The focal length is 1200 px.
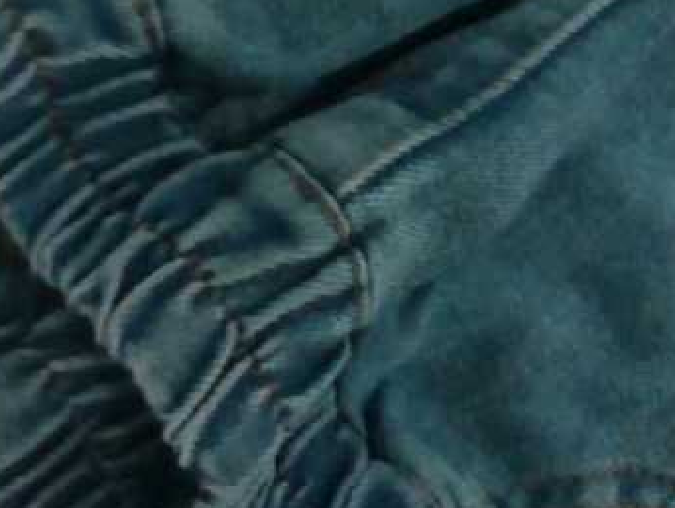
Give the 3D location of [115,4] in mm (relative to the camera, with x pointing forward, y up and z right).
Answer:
(191, 41, -36)

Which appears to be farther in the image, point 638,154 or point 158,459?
point 638,154

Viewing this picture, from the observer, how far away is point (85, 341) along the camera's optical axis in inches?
7.46

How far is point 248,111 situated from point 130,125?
0.083ft

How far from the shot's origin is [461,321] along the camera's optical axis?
0.776 ft

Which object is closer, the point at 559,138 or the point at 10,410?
the point at 10,410

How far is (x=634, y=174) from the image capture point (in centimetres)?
26.6

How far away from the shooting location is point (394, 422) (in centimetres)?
22.3

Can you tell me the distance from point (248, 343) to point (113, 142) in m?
0.040

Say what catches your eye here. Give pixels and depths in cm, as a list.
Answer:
- ruffled waist (189,302): 18.6 cm

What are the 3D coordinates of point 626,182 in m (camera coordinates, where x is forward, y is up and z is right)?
(0.264, 0.016, 0.061)

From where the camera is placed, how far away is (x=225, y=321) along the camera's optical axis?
187 mm

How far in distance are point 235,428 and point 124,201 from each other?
4.0cm

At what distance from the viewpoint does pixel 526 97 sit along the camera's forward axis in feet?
0.753

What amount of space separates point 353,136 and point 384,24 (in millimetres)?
29

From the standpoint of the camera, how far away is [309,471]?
202mm

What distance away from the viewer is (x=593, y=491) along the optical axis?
0.792 feet
